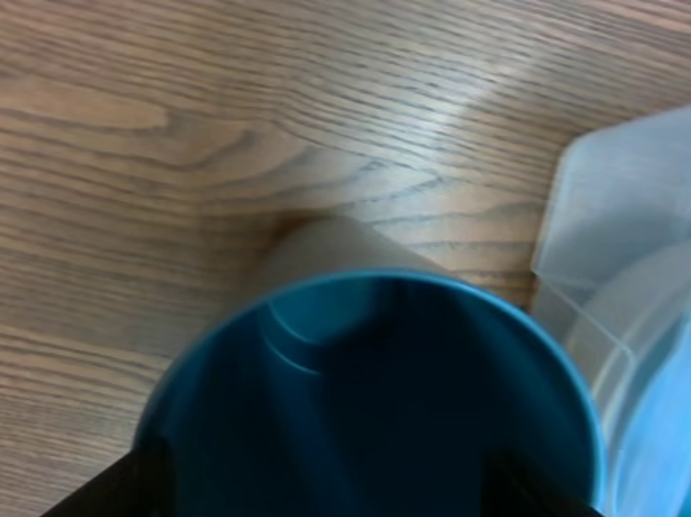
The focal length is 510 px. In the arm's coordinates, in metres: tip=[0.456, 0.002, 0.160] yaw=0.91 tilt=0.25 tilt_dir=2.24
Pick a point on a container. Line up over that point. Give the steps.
Container: at (685, 178)
Where the gripper would land: (310, 279)
Gap right in the picture: about 0.174 m
Gap up in the picture: about 0.053 m
Picture right, in the arm's axes = (cos(yaw), sin(yaw)) = (cos(0.91), sin(0.91)) = (0.614, 0.790)
Picture up, in the arm's axes = (-sin(yaw), cos(yaw)) = (-0.790, 0.614)
Move = gap right * picture right + gap up * picture up = 0.174 * (0.614, 0.790) + 0.053 * (-0.790, 0.614) = (0.065, 0.170) m
Target = tip + move = (0.456, 0.002) + (0.065, 0.170) = (0.521, 0.172) m
Length of the move = sqrt(0.065^2 + 0.170^2) = 0.182 m
Already lined up (within 0.02 m)? 0.182 >= 0.02, so no
